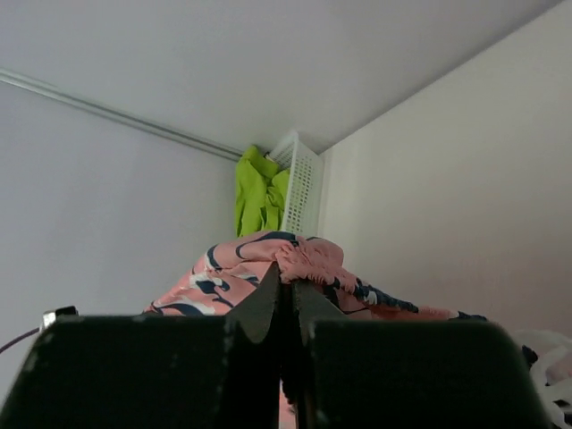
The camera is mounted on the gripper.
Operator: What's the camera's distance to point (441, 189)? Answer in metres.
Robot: ~0.506 metres
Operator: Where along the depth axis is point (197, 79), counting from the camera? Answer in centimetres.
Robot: ~71.3 centimetres
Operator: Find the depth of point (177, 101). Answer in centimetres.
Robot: ~80.3 centimetres
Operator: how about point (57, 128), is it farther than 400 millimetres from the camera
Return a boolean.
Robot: true
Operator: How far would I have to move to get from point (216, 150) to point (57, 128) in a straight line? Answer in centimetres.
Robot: ~40.5 centimetres
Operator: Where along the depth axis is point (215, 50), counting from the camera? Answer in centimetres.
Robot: ~61.8 centimetres
